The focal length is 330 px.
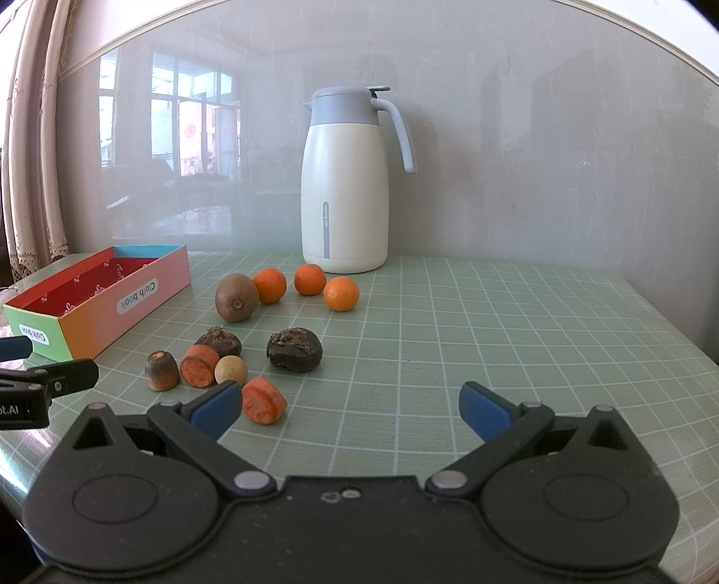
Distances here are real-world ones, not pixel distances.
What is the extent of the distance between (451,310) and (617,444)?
318 mm

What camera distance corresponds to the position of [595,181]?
463 millimetres

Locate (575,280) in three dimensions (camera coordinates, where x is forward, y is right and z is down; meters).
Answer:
(0.468, 0.371, -0.044)

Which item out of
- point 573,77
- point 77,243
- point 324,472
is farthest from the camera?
point 77,243

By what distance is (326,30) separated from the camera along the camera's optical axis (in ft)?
1.45

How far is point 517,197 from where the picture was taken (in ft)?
1.67

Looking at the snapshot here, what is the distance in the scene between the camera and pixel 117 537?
33 mm

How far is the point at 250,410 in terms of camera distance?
210mm

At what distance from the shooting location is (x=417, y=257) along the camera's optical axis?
54.5 centimetres

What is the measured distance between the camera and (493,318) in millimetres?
353

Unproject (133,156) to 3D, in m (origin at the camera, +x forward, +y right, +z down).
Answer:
(0.585, -0.494, -0.340)

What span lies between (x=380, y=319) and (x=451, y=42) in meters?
0.48

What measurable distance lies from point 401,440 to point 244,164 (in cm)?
55.5

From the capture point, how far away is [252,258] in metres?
0.56

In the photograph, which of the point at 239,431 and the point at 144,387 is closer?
the point at 239,431

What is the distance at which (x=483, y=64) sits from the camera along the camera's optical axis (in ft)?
1.39

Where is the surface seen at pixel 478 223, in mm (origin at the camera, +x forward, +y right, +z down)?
(540, 218, -143)

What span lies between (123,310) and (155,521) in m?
0.35

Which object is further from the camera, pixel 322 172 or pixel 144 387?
pixel 322 172

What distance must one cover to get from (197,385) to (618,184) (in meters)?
0.72

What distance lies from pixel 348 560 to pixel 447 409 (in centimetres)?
20.6

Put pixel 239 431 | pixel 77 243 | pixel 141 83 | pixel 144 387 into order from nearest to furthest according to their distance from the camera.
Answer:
1. pixel 239 431
2. pixel 144 387
3. pixel 141 83
4. pixel 77 243

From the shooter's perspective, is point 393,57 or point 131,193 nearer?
point 393,57
